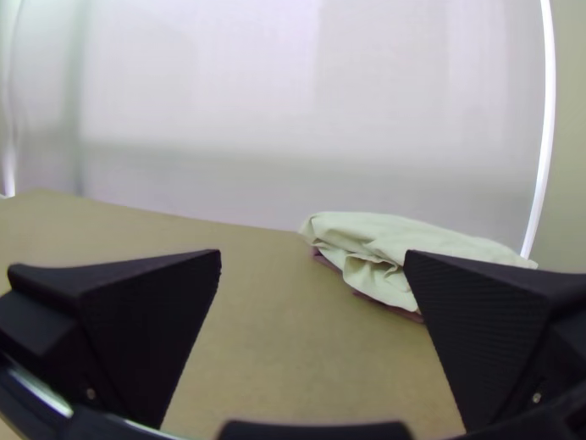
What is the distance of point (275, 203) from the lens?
2.169 ft

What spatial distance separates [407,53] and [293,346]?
0.60m

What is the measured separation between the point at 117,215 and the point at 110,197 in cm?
21.5

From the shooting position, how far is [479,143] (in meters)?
0.55

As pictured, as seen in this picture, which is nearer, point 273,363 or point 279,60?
point 273,363

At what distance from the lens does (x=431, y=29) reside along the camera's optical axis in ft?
1.62

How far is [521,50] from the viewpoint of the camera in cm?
46.3

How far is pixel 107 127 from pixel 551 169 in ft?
4.00

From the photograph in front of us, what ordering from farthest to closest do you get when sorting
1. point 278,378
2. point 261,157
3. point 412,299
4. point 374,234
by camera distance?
point 261,157, point 374,234, point 412,299, point 278,378

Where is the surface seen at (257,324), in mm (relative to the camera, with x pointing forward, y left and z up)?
(305, 41, -115)

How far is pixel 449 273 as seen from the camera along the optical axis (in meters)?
0.07

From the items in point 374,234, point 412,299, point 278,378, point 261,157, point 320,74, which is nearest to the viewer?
point 278,378

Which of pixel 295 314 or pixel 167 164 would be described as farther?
pixel 167 164

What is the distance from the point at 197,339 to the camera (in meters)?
0.27

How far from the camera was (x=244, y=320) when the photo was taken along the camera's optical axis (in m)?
0.31

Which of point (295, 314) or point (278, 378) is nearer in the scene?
point (278, 378)

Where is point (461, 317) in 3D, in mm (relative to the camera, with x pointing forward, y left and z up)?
(67, -45, -28)

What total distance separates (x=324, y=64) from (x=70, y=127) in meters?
0.80

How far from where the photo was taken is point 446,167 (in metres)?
0.58

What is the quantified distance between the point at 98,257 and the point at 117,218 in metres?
0.20

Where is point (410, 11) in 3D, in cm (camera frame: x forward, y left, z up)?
(48.8, -25.8, 46.2)

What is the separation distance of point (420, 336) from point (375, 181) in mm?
400

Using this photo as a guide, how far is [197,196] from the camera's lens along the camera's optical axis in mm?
686
